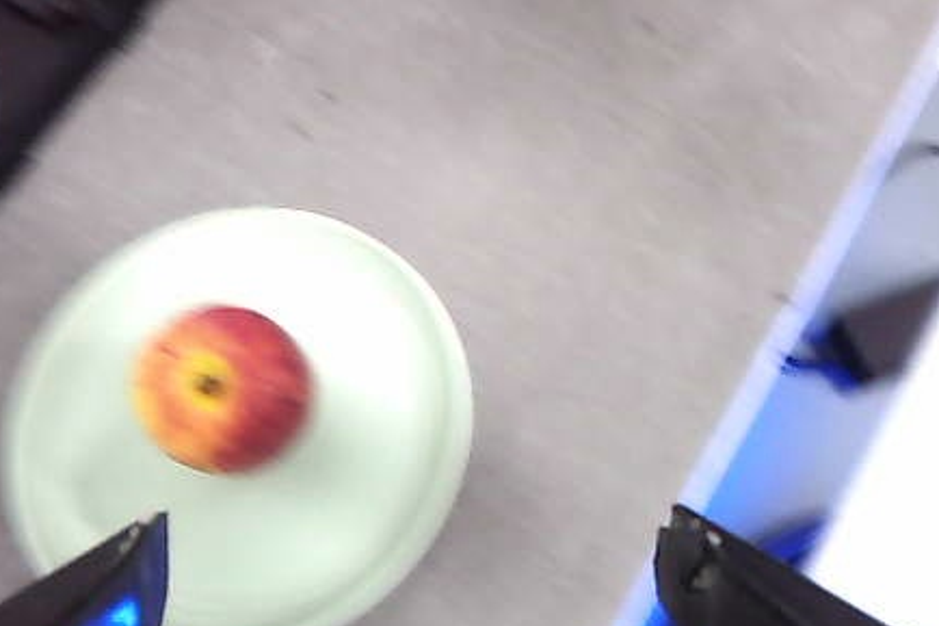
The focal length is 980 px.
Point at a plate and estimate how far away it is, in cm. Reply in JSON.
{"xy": [358, 473], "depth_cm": 43.0}
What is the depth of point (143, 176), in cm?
50.7
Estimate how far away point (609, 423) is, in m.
0.427
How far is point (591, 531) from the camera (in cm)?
41.1
